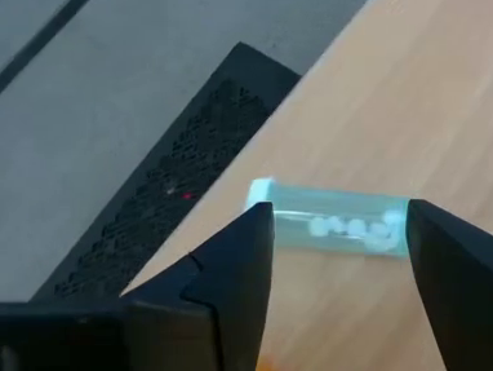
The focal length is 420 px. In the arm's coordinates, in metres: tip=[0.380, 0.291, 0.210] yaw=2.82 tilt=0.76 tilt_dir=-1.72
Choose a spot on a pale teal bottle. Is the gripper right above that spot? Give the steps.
Pale teal bottle: at (327, 220)
Spot straight below the gripper: (350, 252)
Error right in the picture ≈ -0.007 m
Error up in the picture ≈ 0.009 m
Picture right, in the arm's axes = (cos(yaw), sin(yaw)) = (cos(2.82), sin(2.82)) = (-0.949, 0.316)
Picture up, in the arm's axes = (-sin(yaw), cos(yaw)) = (-0.316, -0.949)
Move = error right × picture right + error up × picture up = -0.007 × (-0.949, 0.316) + 0.009 × (-0.316, -0.949) = (0.004, -0.011) m
Goal = tip + move = (0.380, 0.291) + (0.004, -0.011) = (0.384, 0.280) m
Length of the move = √(0.004² + (-0.011)²) = 0.012 m
Lined up (within 0.02 m)? 0.012 < 0.02, so yes
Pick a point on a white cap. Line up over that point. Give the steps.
White cap: at (261, 184)
Spot straight below the gripper: (350, 252)
Error right in the picture ≈ -0.034 m
Error up in the picture ≈ 0.027 m
Picture right, in the arm's axes = (cos(yaw), sin(yaw)) = (cos(2.82), sin(2.82)) = (-0.949, 0.316)
Picture up, in the arm's axes = (-sin(yaw), cos(yaw)) = (-0.316, -0.949)
Move = error right × picture right + error up × picture up = -0.034 × (-0.949, 0.316) + 0.027 × (-0.316, -0.949) = (0.024, -0.036) m
Goal = tip + move = (0.380, 0.291) + (0.024, -0.036) = (0.404, 0.255) m
Length of the move = √(0.024² + (-0.036)²) = 0.043 m
Already lined up (within 0.02 m)? 0.043 ≥ 0.02, so no
